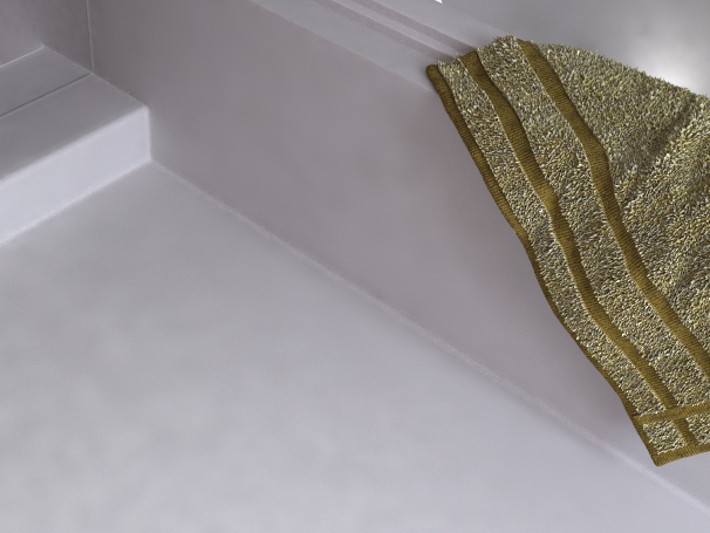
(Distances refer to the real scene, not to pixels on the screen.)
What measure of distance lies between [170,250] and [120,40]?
42 cm

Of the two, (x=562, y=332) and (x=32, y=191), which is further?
(x=32, y=191)

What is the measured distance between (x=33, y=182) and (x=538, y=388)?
97cm

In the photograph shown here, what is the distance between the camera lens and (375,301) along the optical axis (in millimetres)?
1865

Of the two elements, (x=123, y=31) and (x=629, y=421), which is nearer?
(x=629, y=421)

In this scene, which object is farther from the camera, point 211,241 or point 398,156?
point 211,241

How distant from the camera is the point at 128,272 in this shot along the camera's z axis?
1859mm

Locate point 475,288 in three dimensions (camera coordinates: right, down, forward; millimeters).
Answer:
(193, 37, 1693)

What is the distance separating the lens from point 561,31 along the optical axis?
235 cm

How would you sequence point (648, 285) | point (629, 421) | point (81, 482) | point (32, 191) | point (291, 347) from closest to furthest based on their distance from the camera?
point (648, 285)
point (81, 482)
point (629, 421)
point (291, 347)
point (32, 191)

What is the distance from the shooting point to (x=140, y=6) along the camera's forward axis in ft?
6.24

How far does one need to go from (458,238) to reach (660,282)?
1.17 feet

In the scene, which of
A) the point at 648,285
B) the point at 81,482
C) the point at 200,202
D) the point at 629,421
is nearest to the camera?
the point at 648,285

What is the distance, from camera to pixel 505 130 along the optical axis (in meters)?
1.48

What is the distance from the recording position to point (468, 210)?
1622mm

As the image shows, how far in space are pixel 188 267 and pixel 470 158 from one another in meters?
0.59

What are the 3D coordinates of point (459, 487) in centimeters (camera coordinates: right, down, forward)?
(16, 34, 158)

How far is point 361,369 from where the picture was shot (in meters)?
1.74

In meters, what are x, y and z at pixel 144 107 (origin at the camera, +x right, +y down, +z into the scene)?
(-0.41, -0.31, 2.04)

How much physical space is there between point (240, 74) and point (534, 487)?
0.85m

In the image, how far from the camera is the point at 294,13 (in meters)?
1.69

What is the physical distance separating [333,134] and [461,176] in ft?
0.83

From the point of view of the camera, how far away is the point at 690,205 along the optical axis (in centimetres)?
136
